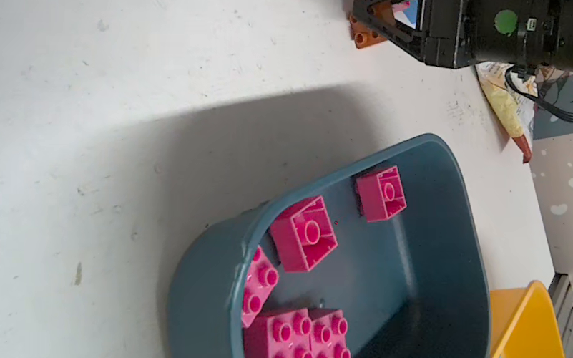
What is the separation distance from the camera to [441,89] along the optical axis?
1.686 feet

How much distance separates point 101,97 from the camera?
0.235 m

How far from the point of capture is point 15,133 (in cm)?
20.8

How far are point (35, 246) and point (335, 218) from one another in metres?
0.191

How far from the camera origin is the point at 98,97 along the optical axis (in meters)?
0.233

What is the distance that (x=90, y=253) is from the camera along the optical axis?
0.741ft

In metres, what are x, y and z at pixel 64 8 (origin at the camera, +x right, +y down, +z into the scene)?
(-0.100, -0.073, 0.225)

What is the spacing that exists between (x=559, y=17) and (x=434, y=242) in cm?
18.6

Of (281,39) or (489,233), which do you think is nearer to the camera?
(281,39)

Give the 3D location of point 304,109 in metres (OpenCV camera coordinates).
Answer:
(0.014, -0.047, 0.339)

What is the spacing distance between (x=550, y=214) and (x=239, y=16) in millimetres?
682

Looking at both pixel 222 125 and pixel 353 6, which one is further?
pixel 353 6

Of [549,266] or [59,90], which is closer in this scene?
[59,90]

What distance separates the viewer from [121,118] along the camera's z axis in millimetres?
241

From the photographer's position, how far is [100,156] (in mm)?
232

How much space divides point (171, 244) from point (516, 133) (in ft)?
1.641

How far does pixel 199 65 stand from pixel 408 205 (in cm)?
20.3

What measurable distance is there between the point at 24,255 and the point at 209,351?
80mm

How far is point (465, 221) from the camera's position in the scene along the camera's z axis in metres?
0.369

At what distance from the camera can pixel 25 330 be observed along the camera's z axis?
207 mm

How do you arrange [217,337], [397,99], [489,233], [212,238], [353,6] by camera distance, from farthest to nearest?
[489,233]
[397,99]
[353,6]
[212,238]
[217,337]

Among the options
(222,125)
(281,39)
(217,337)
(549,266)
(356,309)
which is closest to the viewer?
(217,337)

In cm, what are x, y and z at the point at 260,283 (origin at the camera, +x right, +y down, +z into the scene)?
(-1.2, 4.9, 26.3)
